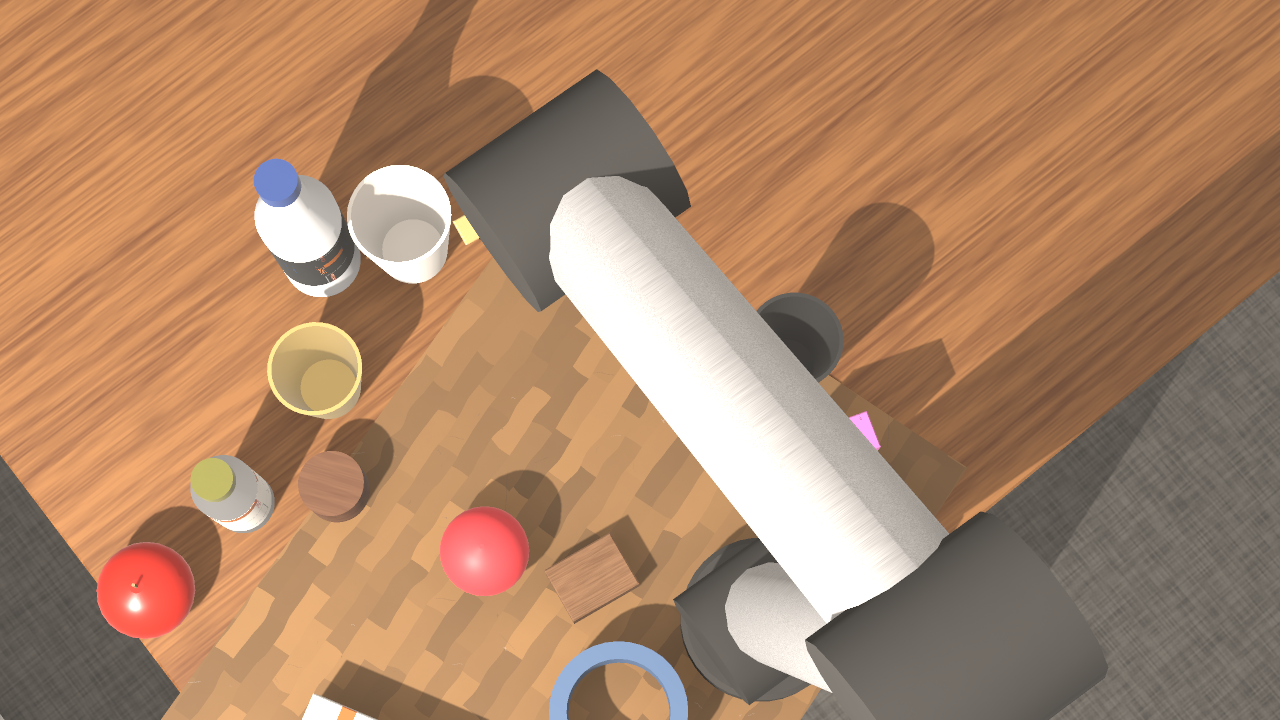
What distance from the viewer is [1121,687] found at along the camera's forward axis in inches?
94.48

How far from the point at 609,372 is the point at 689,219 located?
138mm

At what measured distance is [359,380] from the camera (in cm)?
164.0

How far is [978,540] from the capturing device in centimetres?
98.2

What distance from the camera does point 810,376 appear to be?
108.1cm

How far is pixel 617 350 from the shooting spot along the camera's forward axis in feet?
3.709

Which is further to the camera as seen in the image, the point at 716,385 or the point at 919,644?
the point at 716,385

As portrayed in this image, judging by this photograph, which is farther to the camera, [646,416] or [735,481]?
[646,416]

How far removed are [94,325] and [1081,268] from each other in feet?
2.528

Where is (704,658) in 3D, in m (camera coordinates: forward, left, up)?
(1.644, -0.048, -0.221)

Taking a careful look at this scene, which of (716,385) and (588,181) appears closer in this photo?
(716,385)

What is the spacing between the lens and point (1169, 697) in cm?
239.8

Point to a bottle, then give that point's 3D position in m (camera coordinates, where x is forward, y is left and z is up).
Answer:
(304, 230), at (1.575, 0.238, 0.092)

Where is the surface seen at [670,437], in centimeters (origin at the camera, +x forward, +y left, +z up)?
(171.1, -2.3, -6.0)

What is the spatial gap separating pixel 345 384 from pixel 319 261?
0.126 metres

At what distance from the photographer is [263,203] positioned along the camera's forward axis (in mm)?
1571

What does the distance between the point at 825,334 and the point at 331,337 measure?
370 mm

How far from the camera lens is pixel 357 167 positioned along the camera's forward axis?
5.753ft
